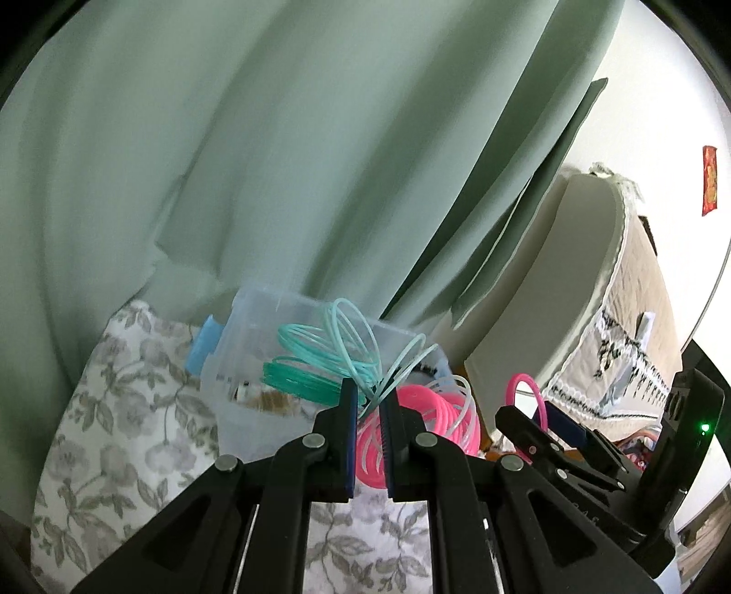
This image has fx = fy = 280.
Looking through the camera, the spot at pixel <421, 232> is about 35 cm away.
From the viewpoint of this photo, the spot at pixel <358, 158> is 33 cm away.
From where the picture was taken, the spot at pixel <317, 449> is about 7 cm away.
